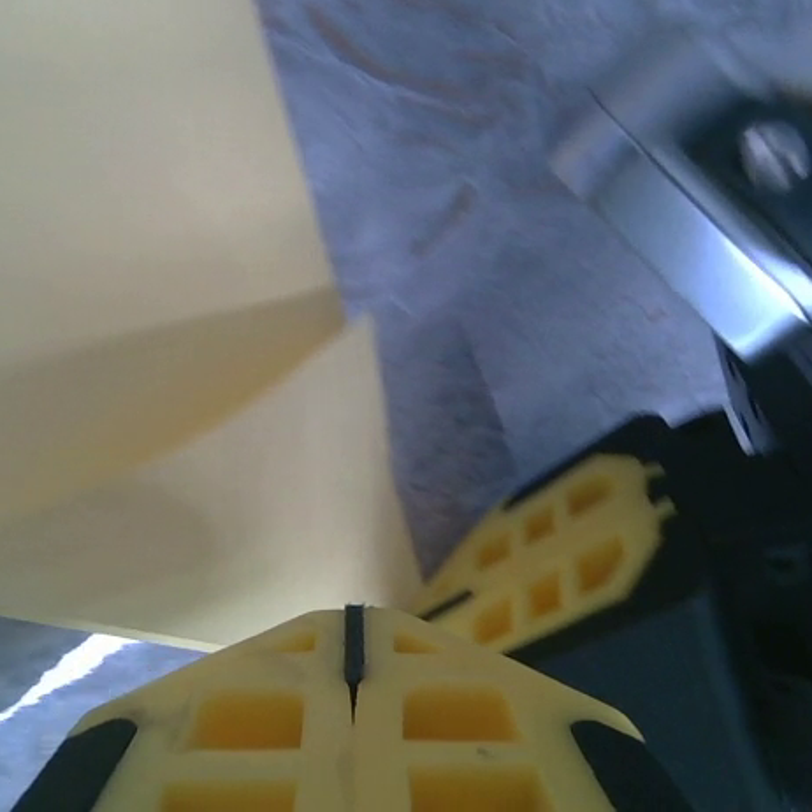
Work out how the tool tip must move in its own frame to touch the paper seen at (37, 232). In centimetres, please.
4.7 centimetres left; 4.9 centimetres up; 3.3 centimetres forward
